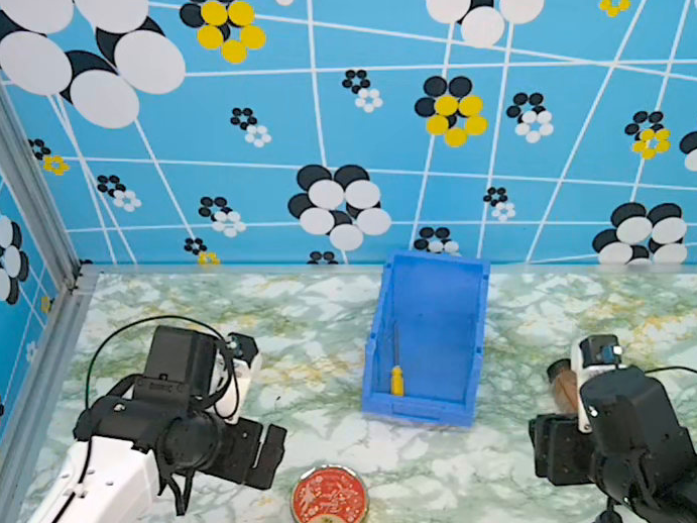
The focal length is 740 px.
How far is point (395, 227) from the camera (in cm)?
121.2
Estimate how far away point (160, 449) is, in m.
0.583
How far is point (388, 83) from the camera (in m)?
1.019
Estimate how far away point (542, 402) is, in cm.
105.9
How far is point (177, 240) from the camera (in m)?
1.229
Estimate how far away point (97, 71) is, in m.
1.002
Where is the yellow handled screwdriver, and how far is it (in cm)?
(398, 381), 106.3 cm
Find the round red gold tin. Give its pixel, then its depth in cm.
(330, 504), 92.0 cm
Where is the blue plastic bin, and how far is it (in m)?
(430, 327), 1.165 m
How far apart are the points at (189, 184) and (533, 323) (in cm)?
57.6
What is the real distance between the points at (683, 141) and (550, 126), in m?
0.201
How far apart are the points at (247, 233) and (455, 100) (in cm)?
40.2
